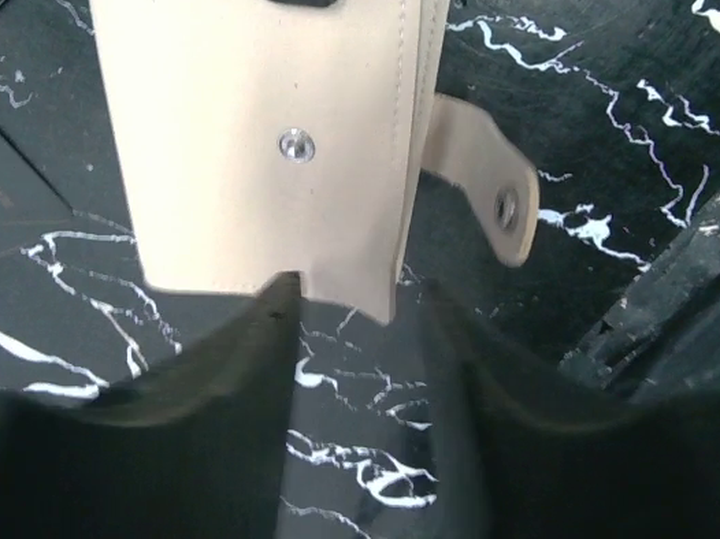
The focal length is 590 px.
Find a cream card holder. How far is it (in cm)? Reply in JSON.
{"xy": [281, 121], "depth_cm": 13.2}
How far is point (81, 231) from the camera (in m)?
0.18
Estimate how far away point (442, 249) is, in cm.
18.0
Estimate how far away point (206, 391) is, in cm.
7.5
